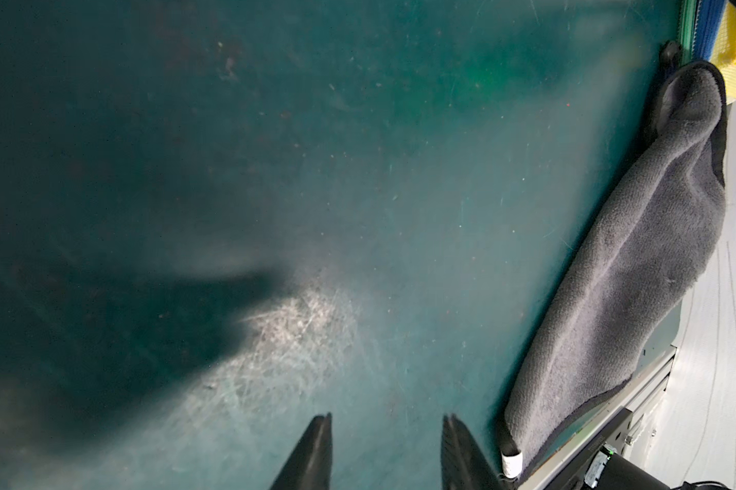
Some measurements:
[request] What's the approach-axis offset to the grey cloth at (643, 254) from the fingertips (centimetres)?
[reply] Approx. 17.7cm.
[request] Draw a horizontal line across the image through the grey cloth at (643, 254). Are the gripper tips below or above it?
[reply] In the image, the gripper tips are below the grey cloth at (643, 254).
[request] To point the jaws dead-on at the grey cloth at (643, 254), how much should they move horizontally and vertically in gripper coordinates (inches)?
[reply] Shift 7.8in to the right and 1.6in down.
